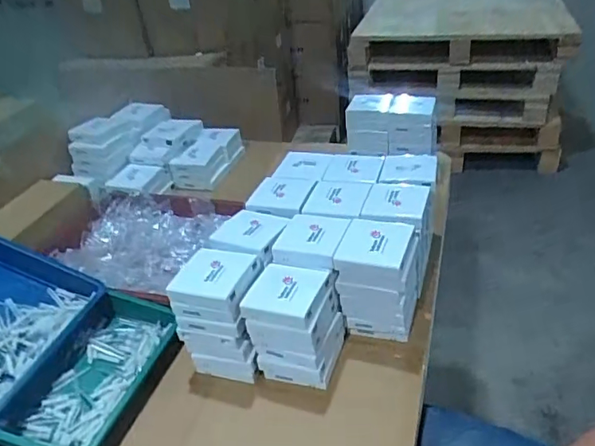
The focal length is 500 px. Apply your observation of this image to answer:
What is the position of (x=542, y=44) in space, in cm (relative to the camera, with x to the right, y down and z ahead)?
(108.8, -79.7, 215.1)

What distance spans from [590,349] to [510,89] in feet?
4.11

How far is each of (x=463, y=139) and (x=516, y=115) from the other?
0.31 m

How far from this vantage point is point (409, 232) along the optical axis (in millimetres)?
639

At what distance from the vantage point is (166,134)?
3.337 ft

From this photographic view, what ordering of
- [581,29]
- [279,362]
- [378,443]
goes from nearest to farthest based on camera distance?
[378,443]
[279,362]
[581,29]

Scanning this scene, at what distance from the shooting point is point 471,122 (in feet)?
7.57

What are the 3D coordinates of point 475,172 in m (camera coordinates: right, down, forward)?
(0.891, -0.254, 2.446)

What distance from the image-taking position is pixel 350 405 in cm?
61.4

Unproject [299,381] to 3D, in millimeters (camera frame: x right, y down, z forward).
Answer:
(2, 203, 640)

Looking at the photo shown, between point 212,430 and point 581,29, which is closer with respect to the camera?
point 212,430

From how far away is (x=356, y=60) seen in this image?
2.08 meters

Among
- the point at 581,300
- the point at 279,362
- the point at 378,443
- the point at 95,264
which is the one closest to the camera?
the point at 378,443

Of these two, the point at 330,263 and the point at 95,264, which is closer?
the point at 330,263

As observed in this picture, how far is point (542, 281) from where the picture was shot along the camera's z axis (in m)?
1.71

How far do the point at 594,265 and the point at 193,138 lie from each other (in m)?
1.55

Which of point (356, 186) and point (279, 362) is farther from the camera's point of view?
point (356, 186)

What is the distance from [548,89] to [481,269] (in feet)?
4.10

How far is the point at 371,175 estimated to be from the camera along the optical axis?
2.537ft

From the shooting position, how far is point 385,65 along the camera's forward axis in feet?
6.71

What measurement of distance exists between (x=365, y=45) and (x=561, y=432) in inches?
60.60

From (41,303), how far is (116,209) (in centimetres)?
25.5

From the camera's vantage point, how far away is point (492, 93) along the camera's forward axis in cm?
226.2
